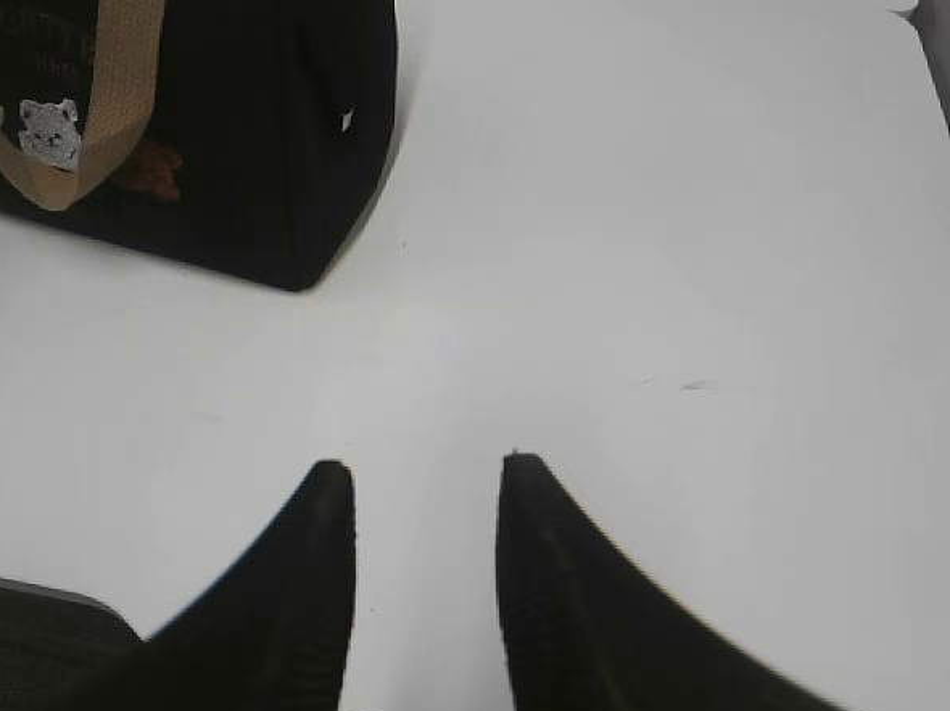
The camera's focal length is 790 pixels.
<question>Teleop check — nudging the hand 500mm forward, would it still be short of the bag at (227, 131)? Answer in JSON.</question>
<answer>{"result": false}</answer>
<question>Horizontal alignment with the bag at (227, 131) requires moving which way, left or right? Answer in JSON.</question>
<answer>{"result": "left"}</answer>
